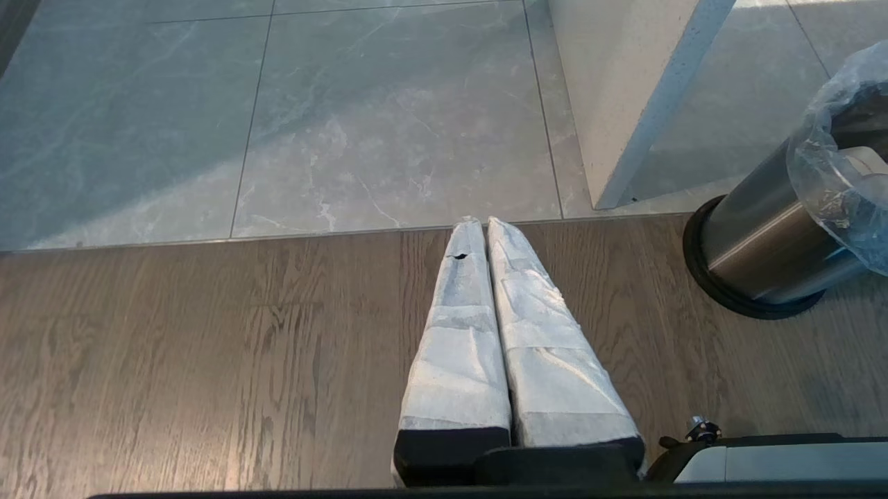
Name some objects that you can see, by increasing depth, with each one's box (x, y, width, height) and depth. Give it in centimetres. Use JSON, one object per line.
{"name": "clear plastic bag", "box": [786, 40, 102, 236], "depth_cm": 51.1}
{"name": "metal trash can", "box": [684, 41, 204, 278], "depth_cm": 52.9}

